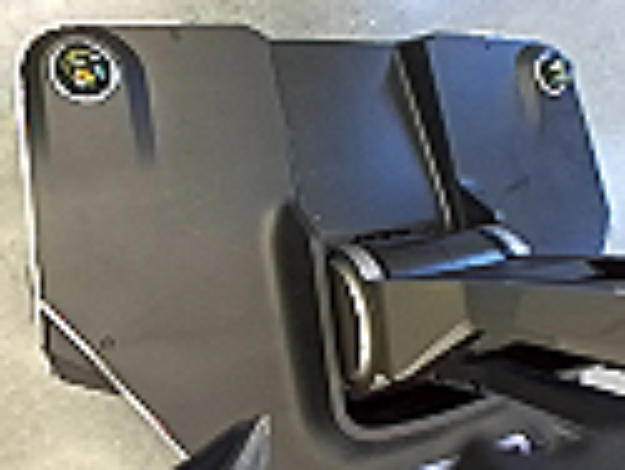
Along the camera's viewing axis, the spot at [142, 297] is 0.387 m out.
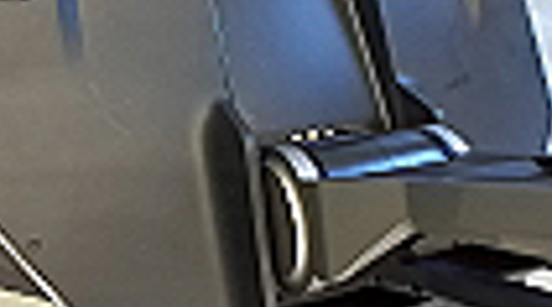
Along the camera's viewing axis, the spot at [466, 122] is 0.545 m out.
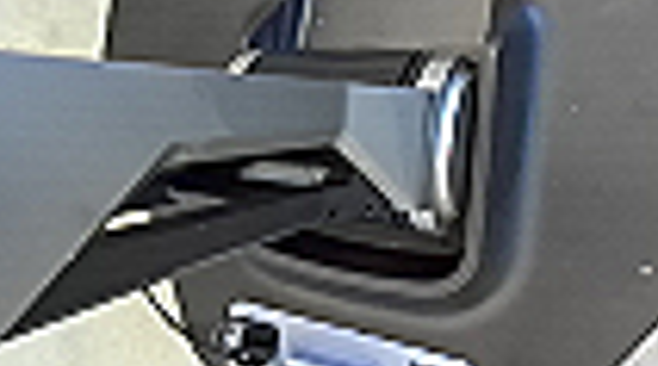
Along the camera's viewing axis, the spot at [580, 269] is 0.362 m out.
